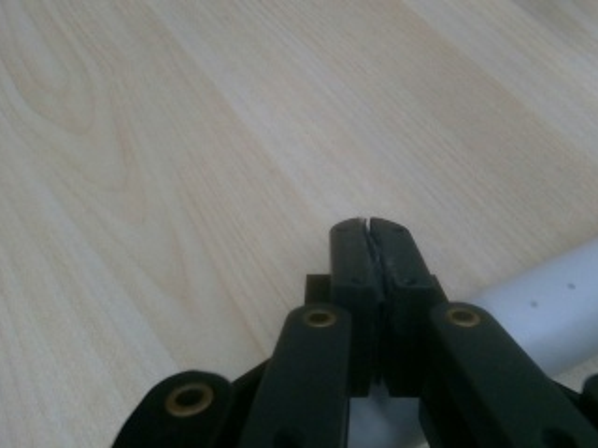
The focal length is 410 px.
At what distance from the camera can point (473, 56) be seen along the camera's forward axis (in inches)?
5.66

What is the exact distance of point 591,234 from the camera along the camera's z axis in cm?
11.5

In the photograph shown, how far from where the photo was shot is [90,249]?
134 millimetres

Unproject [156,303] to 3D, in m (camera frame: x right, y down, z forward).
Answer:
(-0.042, 0.024, 0.124)

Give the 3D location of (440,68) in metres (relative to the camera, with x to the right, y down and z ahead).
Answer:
(0.051, -0.057, 0.144)

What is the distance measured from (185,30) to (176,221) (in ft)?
0.273

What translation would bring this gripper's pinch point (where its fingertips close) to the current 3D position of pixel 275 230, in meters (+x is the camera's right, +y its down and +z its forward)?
(-0.024, -0.004, 0.017)

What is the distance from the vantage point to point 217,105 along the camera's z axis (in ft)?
0.490

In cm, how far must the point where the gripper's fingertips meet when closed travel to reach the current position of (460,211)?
3.6

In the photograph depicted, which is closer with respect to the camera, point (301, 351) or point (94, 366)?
point (301, 351)

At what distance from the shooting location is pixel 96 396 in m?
0.116

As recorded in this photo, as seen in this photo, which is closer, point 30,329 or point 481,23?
point 30,329

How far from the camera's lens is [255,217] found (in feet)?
0.429

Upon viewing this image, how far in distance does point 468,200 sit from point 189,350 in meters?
0.094

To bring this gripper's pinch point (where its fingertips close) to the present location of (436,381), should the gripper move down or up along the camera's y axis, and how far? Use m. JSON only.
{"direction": "down", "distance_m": 0.021}

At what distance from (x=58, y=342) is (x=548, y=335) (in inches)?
5.11

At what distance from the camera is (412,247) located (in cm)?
8.6

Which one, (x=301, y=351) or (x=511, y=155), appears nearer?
(x=301, y=351)

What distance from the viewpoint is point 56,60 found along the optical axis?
16.8cm

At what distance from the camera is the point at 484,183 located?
0.125 m

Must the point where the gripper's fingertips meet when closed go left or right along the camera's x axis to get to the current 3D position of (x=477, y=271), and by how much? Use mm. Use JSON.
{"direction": "right", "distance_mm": 35}

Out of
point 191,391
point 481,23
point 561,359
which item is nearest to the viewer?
point 191,391

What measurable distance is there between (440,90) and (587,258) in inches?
2.86

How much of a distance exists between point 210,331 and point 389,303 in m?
0.063

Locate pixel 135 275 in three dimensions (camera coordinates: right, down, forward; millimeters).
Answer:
(-50, 16, 128)

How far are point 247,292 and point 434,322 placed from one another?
66 mm

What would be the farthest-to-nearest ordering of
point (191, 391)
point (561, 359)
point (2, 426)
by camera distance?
point (2, 426), point (561, 359), point (191, 391)
